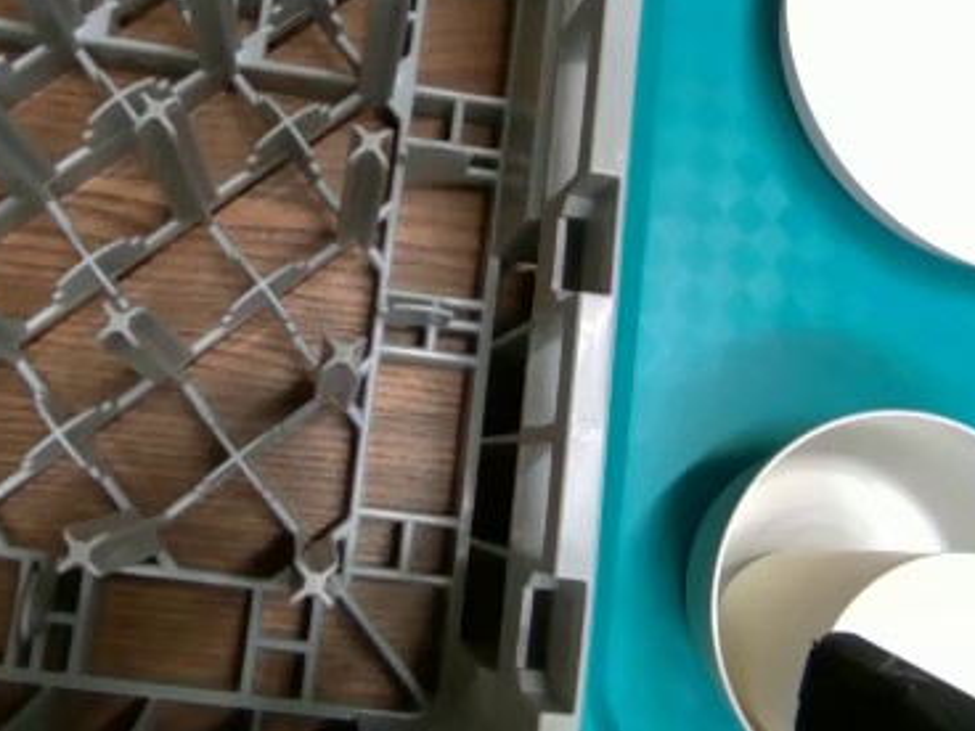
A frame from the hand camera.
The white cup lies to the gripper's right.
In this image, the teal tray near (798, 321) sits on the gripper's right.
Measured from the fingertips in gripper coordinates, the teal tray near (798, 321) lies 147 mm to the right, 51 mm down and 215 mm forward.
